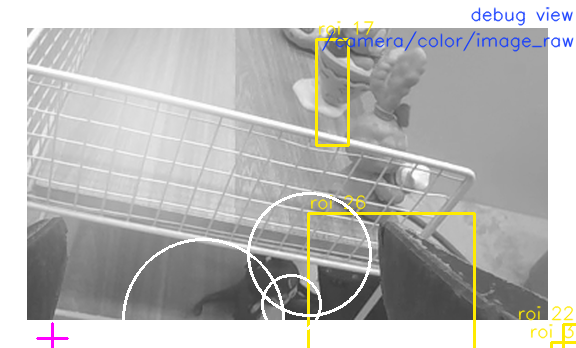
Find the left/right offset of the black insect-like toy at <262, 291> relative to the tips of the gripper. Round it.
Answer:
Around 2 cm right.
